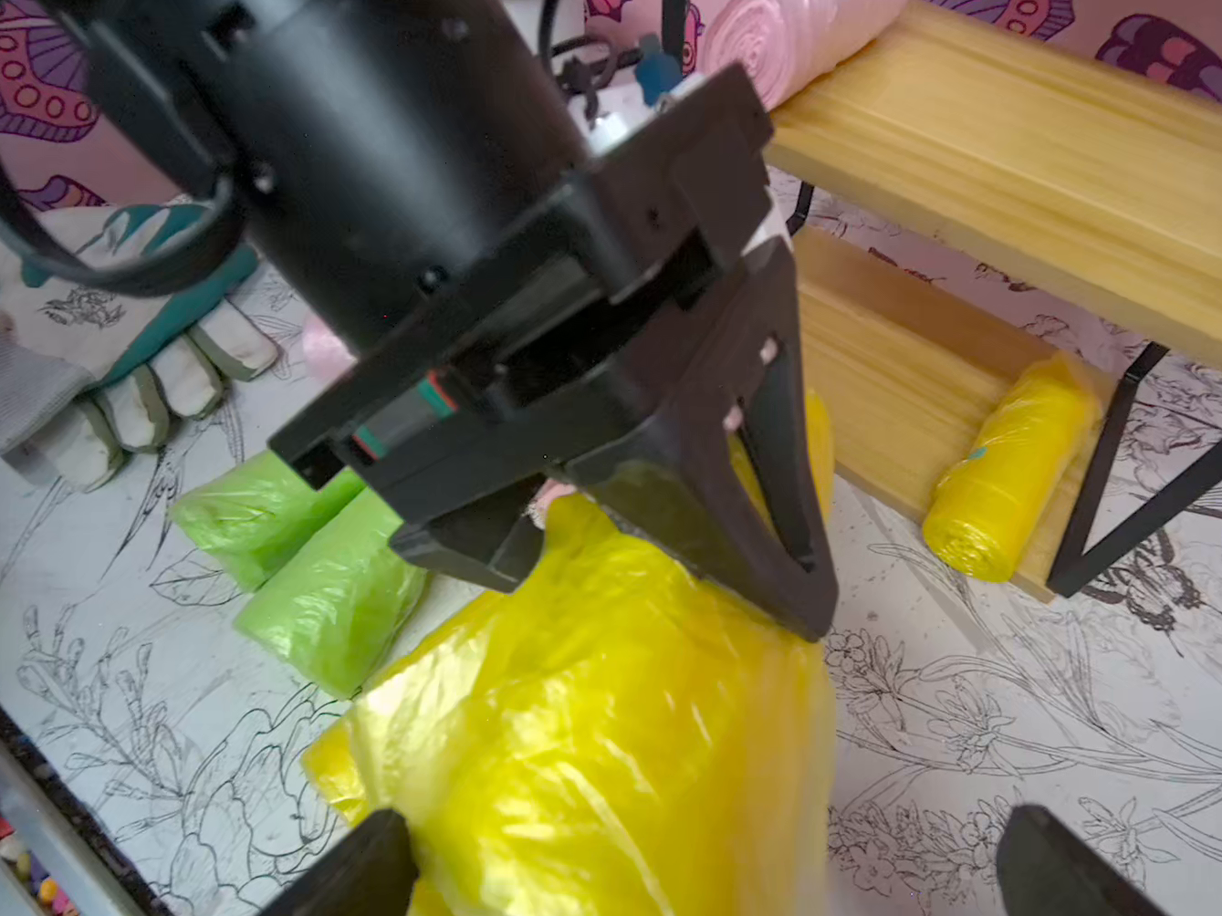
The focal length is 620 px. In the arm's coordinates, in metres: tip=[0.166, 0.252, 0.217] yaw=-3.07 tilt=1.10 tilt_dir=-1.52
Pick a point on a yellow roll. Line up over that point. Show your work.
Yellow roll: at (989, 499)
Where the gripper would land: (707, 846)
Gap right in the picture ≈ 0.160 m
Gap up in the picture ≈ 0.182 m
Picture right, in the arm's axes = (cos(yaw), sin(yaw)) = (cos(-3.07), sin(-3.07)) = (-0.997, -0.072)
Picture up, in the arm's axes = (-sin(yaw), cos(yaw)) = (0.072, -0.997)
Move = gap right * picture right + gap up * picture up = 0.160 * (-0.997, -0.072) + 0.182 * (0.072, -0.997) = (-0.146, -0.193) m
Goal = tip + move = (0.166, 0.252) + (-0.146, -0.193) = (0.020, 0.059) m
Distance to move = sqrt((-0.146)^2 + (-0.193)^2) = 0.242 m
Lined up to begin with (within 0.02 m)? 0.242 >= 0.02, so no
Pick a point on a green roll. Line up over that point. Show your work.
Green roll: at (332, 606)
Where the gripper would land: (707, 846)
Gap right in the picture ≈ -0.165 m
Gap up in the picture ≈ 0.112 m
Picture right, in the arm's axes = (cos(yaw), sin(yaw)) = (cos(-3.07), sin(-3.07)) = (-0.997, -0.072)
Picture up, in the arm's axes = (-sin(yaw), cos(yaw)) = (0.072, -0.997)
Move = gap right * picture right + gap up * picture up = -0.165 * (-0.997, -0.072) + 0.112 * (0.072, -0.997) = (0.173, -0.100) m
Goal = tip + move = (0.166, 0.252) + (0.173, -0.100) = (0.339, 0.152) m
Distance to move = sqrt(0.173^2 + (-0.100)^2) = 0.200 m
Lined up to begin with (within 0.02 m)? 0.200 >= 0.02, so no
